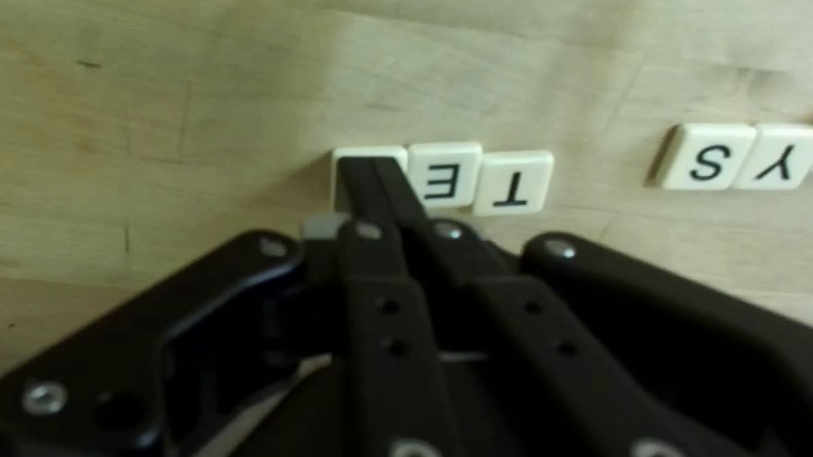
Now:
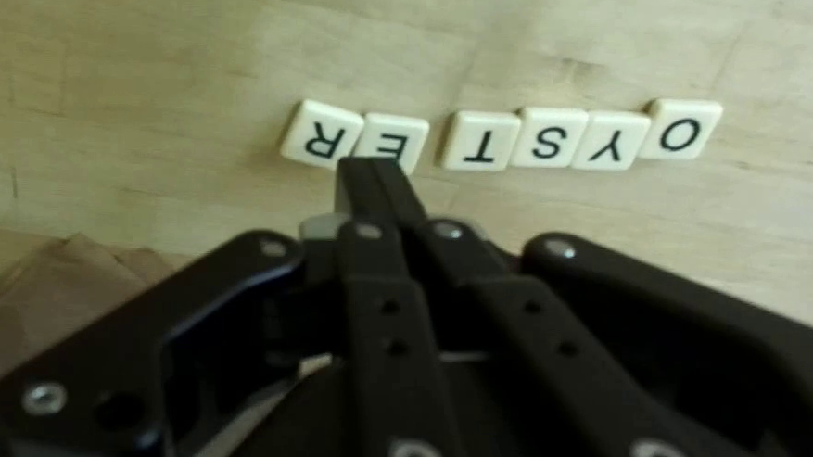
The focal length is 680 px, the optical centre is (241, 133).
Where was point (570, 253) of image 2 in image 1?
on the gripper
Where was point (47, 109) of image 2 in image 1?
[166, 157]
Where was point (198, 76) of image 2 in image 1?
[330, 112]
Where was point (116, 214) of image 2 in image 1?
hidden
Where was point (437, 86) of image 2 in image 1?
[593, 107]
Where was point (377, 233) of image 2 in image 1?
on the gripper
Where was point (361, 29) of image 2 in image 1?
[512, 50]
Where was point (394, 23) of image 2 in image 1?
[549, 41]
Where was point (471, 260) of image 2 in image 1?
on the gripper
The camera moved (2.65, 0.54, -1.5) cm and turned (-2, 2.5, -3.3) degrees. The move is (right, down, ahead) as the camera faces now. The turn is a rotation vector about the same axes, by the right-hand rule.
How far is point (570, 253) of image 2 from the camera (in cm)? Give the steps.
Same point in image 1: it moves with the camera, so can't triangulate
Depth ≈ 11.7 cm
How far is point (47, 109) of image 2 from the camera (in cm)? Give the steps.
Same point in image 1: (166, 157)
Lens distortion: small
With the camera's turn undone = (166, 157) rotated by (2, -2.5, 3.3) degrees = (135, 128)
Shift in x = 135 − 47 = 88 px
Pixels from centre = 135 − 241 = -106 px
Depth = (focal length × move right − pixels from centre × move ahead) / shift = (680 × 2.65 − (-106) × (-1.5)) / 88 = (1802 − 159) / 88 = 1643 / 88 = 18.7 cm
